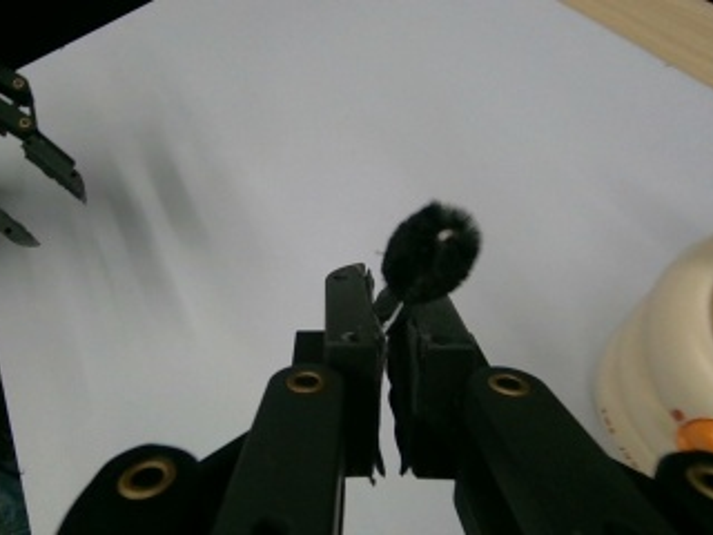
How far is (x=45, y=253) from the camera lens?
0.352 meters

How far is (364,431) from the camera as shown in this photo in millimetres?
81

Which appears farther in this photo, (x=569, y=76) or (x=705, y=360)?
(x=569, y=76)

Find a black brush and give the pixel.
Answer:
(428,255)

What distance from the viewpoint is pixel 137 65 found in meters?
0.444

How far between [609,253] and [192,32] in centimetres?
40.8

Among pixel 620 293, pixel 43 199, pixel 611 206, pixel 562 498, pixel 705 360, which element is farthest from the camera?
pixel 43 199

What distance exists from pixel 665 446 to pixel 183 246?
0.949ft

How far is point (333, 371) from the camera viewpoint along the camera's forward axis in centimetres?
7.7

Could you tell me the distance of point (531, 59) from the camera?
0.364 meters

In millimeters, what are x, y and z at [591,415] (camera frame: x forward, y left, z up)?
(241, -114, -72)

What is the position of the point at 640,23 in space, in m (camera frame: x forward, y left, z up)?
(0.397, -0.225, 0.194)

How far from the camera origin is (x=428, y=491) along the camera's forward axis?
0.236 metres

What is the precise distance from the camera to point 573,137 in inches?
12.74

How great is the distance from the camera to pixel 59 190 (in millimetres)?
382

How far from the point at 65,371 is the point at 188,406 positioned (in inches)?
3.71

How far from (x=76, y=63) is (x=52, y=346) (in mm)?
308

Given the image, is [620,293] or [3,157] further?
[3,157]
